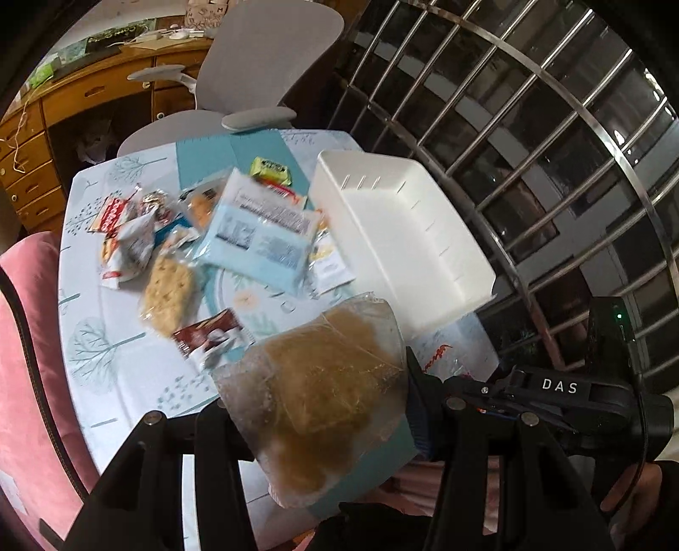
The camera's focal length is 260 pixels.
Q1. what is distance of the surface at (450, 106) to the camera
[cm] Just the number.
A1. 48.5

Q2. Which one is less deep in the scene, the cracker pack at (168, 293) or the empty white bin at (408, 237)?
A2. cracker pack

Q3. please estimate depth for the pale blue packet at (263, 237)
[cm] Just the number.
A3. 31.4

